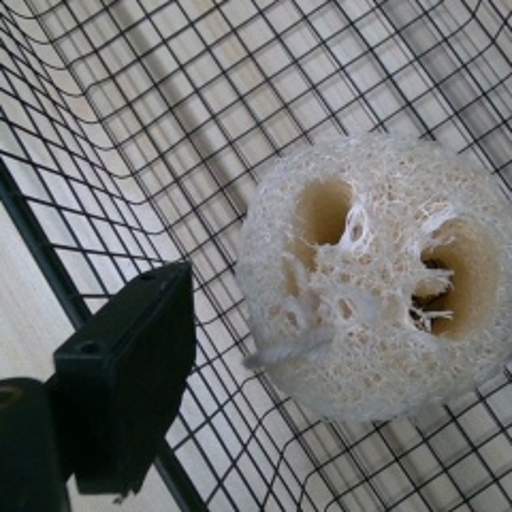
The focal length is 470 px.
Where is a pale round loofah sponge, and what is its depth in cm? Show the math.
Pixel: (387, 267)
Edge pixels: (387, 137), (387, 419)
Apparent size = 419 - 137 = 282 px
Real size: about 5.5 cm
Distance from the camera = focal length * real size / apparent size = 470 * 5.5 / 282 = 9.2 cm
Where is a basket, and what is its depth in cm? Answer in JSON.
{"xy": [129, 103], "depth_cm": 18.4}
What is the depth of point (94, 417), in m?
0.06
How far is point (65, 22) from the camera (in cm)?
18.8
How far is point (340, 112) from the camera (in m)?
0.18
